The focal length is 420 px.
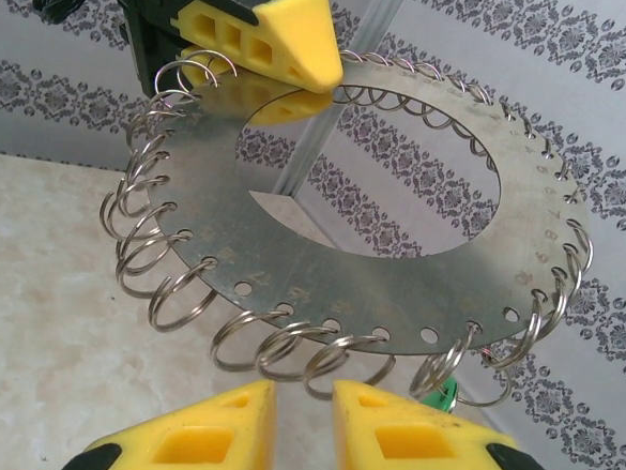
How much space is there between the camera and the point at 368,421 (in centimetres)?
7.1

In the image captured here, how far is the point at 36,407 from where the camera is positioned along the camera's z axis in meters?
0.32

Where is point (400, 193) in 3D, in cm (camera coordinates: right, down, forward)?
(15.9, -7.6, 77.4)

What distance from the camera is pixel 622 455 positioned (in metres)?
0.52

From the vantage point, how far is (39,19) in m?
0.54

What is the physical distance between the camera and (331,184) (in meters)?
0.89

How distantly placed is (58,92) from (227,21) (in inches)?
22.72

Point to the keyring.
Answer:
(281, 248)

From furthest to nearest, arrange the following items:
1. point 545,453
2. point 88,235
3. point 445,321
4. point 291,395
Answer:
point 545,453 > point 88,235 > point 291,395 > point 445,321

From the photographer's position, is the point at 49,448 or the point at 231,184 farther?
the point at 49,448

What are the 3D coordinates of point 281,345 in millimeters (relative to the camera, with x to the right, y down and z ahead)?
(-7, 26, 97)

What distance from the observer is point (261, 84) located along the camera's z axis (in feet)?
0.53

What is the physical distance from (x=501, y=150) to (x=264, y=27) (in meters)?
0.09

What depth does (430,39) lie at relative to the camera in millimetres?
753

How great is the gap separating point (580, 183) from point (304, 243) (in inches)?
23.40

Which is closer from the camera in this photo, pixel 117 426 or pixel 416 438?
pixel 416 438

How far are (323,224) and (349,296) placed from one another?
79.9cm

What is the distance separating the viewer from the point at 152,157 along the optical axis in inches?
4.96
